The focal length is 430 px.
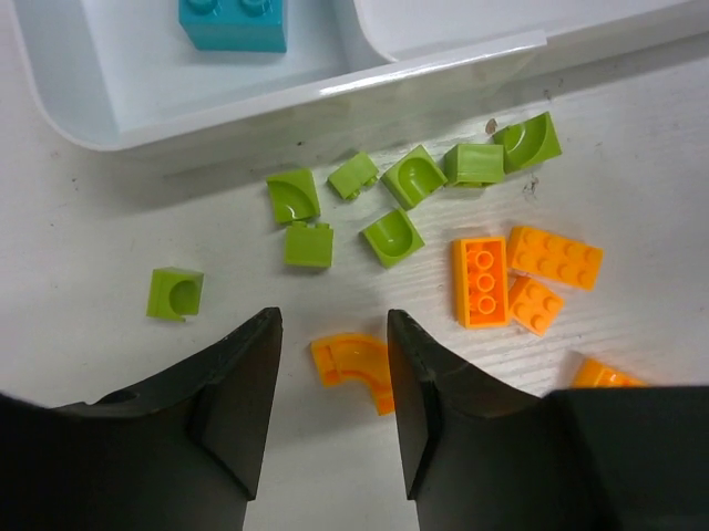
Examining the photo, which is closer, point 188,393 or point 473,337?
point 188,393

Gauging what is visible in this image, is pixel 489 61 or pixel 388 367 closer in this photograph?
pixel 489 61

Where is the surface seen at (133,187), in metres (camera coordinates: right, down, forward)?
(-0.080, -0.030, 0.154)

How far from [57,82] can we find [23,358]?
0.324 ft

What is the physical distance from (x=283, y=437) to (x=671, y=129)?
18.9 cm

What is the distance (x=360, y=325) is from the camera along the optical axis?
16.2 centimetres

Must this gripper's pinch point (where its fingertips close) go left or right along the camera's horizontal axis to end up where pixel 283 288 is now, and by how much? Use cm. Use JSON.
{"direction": "left", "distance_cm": 2.1}

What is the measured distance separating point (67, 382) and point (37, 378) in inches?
0.42

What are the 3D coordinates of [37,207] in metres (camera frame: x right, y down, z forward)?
(-0.114, -0.023, 0.152)

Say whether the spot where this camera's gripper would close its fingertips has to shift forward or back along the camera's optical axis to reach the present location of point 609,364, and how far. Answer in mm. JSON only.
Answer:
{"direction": "forward", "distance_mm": 19}

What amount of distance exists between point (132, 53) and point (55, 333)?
0.103m

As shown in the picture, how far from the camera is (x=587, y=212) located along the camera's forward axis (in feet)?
0.538

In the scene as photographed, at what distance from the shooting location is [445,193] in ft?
0.526

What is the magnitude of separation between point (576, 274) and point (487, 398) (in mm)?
104

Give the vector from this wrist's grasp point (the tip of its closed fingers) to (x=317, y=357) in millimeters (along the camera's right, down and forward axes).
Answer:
(-9, 15, 9)

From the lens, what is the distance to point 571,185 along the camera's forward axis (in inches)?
6.42

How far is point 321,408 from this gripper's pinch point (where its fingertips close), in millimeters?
38

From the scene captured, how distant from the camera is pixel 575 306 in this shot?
0.166m

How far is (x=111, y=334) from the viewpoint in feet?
0.513

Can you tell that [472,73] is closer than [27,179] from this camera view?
Yes

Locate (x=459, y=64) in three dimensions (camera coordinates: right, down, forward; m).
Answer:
(0.027, -0.055, 0.114)

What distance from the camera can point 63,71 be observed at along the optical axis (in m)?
0.125

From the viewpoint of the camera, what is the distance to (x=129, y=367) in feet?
0.517

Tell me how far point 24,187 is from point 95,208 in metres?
0.025

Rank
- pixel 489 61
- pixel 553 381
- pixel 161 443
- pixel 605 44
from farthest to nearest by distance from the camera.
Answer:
pixel 553 381 > pixel 605 44 > pixel 489 61 > pixel 161 443

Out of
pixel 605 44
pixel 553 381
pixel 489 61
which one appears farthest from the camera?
pixel 553 381

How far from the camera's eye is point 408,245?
150 millimetres
